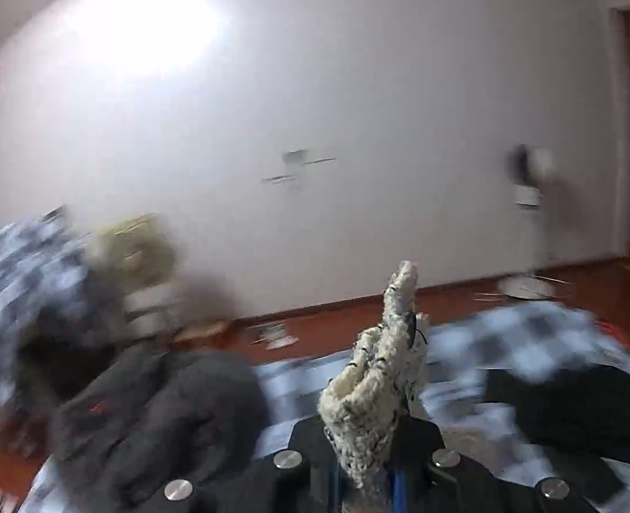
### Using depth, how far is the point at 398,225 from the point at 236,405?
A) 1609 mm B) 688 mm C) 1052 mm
A

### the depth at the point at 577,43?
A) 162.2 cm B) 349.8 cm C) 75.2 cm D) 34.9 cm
A

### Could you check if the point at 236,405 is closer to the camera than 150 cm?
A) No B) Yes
B

